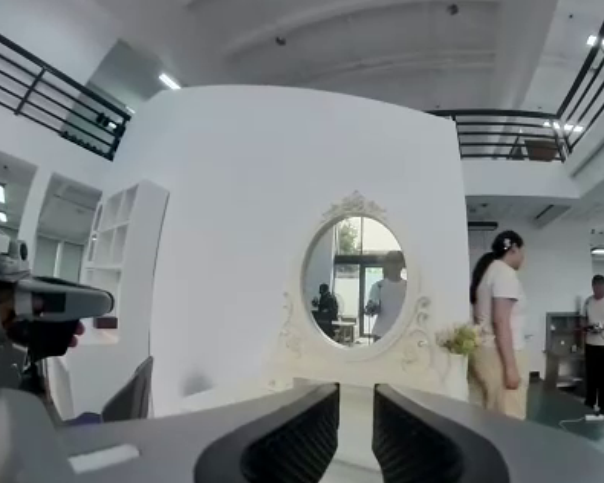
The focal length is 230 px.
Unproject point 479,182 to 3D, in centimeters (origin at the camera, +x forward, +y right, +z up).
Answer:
(211.7, 194.2, 73.8)

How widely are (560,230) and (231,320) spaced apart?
463.8 cm

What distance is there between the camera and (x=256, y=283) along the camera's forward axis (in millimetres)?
1188

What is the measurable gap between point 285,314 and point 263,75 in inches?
205.14

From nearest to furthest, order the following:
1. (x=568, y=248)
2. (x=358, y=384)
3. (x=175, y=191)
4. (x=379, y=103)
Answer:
(x=358, y=384), (x=379, y=103), (x=175, y=191), (x=568, y=248)

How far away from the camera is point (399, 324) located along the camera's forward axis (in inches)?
31.39

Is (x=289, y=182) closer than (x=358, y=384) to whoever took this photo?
No

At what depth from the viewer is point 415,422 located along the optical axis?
0.202ft

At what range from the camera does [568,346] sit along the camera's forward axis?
1.862m

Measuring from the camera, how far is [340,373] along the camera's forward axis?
862mm

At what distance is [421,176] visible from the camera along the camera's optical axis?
93.9 centimetres

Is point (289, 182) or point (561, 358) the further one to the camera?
point (561, 358)

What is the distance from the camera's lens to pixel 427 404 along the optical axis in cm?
6.9

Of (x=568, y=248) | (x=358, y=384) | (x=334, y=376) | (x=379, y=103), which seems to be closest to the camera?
(x=358, y=384)

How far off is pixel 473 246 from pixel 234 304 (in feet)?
11.580

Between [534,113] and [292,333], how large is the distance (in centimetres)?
388.3

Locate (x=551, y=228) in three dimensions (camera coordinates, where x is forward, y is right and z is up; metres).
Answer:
(2.400, 3.895, 0.371)

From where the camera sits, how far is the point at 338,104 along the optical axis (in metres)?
1.266

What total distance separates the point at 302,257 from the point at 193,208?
3.228 ft

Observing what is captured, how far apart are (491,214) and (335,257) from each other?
3.000m

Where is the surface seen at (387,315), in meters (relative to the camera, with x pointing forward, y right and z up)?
(0.871, 0.346, -0.304)

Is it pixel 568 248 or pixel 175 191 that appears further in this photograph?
pixel 568 248

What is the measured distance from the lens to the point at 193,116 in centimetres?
198.9
